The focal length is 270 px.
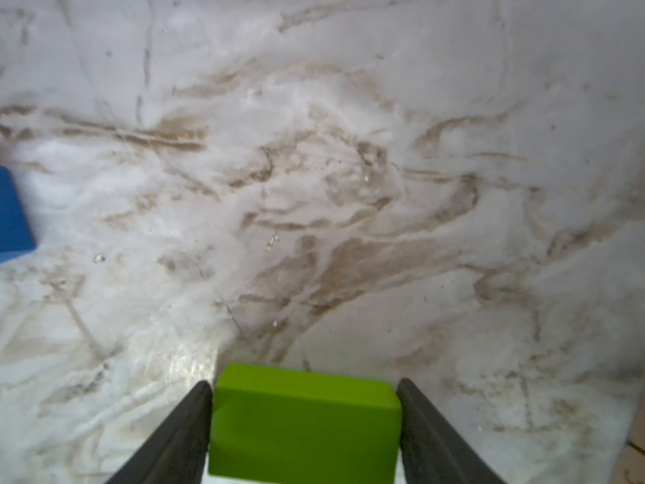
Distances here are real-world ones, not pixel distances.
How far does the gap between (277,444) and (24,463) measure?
0.340ft

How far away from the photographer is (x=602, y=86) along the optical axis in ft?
0.329

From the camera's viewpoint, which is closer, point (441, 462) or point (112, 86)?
point (441, 462)

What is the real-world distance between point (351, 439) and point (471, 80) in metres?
0.118

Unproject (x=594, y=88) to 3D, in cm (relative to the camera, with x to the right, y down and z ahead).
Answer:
(9.4, -5.0, 10.0)

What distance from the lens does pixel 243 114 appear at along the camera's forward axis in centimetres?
9.5

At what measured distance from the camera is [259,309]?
98 millimetres

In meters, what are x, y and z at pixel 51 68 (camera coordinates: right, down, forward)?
(-0.097, -0.058, 0.090)

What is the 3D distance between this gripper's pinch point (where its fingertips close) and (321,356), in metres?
0.014

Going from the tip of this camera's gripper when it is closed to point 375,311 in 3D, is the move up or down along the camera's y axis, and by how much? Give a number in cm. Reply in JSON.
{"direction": "up", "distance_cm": 2.6}

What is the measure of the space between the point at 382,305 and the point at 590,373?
0.078 m

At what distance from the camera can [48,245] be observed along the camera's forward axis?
9.3cm

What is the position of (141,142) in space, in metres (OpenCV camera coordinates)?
(-0.065, -0.034, 0.093)

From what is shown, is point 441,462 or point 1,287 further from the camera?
point 1,287

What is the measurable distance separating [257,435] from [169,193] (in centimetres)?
8.2

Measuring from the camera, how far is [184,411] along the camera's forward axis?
7.5 cm

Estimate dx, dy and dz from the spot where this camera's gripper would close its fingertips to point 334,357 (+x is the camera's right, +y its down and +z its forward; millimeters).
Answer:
(12, -10, 6)

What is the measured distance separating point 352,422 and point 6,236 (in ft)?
0.417

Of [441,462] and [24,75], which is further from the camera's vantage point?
[24,75]

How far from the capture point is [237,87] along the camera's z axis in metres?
0.094

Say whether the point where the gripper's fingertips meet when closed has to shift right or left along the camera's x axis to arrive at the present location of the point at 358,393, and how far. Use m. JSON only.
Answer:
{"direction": "right", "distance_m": 0.019}

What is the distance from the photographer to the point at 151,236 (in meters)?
0.095

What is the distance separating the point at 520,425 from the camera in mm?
105

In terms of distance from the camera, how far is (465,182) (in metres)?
0.100

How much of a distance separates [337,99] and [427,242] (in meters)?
0.057
